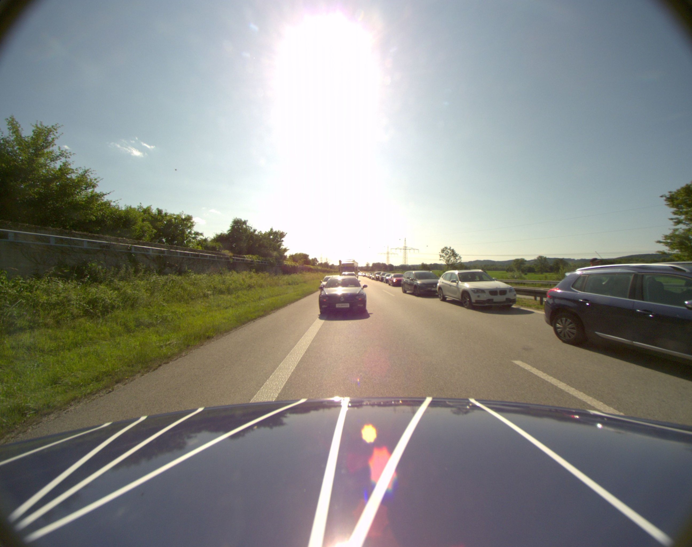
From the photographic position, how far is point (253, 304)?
1398 centimetres

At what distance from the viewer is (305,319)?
29.9 feet

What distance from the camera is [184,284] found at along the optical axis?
11188 millimetres

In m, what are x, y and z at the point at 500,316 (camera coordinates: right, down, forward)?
(5.41, 1.40, 8.56)

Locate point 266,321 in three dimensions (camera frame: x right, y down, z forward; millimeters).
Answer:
(-3028, 1667, 9045)

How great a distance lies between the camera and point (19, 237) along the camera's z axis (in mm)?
6364

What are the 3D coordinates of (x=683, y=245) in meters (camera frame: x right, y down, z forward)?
(23.83, -2.19, 17.21)

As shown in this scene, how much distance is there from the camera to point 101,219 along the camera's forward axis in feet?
30.9

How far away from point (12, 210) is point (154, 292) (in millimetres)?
4138

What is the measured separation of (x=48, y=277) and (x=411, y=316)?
1087 centimetres

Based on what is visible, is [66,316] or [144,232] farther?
[144,232]

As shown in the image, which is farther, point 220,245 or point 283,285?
point 283,285

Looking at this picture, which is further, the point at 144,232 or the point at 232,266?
the point at 232,266

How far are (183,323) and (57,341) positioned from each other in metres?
2.90

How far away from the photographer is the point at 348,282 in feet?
35.0

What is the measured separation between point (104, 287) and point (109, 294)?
0.40 meters

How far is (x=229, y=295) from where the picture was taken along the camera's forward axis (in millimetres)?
14094

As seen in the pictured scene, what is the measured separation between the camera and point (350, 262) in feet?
133

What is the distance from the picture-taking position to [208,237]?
74.4 feet

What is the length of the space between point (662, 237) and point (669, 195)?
3739 mm

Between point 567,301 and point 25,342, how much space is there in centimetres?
1114

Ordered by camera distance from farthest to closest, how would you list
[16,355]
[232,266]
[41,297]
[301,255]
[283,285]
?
1. [301,255]
2. [283,285]
3. [232,266]
4. [41,297]
5. [16,355]

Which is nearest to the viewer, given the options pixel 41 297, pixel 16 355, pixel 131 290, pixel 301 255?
pixel 16 355
